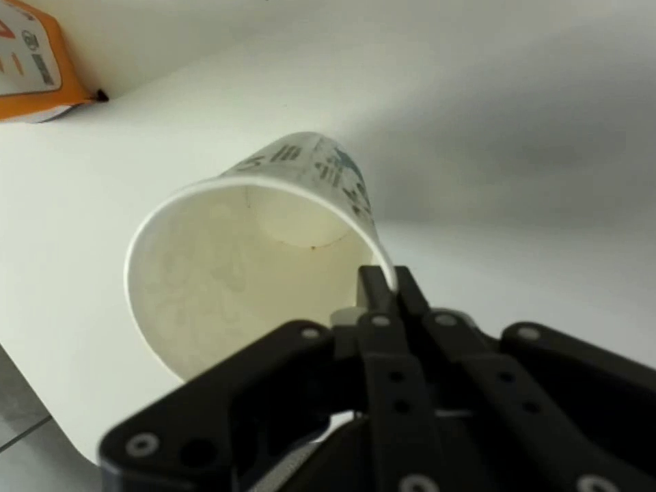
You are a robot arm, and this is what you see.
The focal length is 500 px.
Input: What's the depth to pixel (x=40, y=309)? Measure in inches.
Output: 14.0
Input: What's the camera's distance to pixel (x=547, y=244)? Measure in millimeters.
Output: 288
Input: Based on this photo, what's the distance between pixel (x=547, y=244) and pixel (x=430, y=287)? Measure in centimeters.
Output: 6.8
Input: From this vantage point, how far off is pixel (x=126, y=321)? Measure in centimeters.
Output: 35.0
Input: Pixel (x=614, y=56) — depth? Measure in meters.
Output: 0.245
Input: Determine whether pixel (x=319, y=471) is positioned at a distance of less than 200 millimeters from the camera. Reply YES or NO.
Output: YES
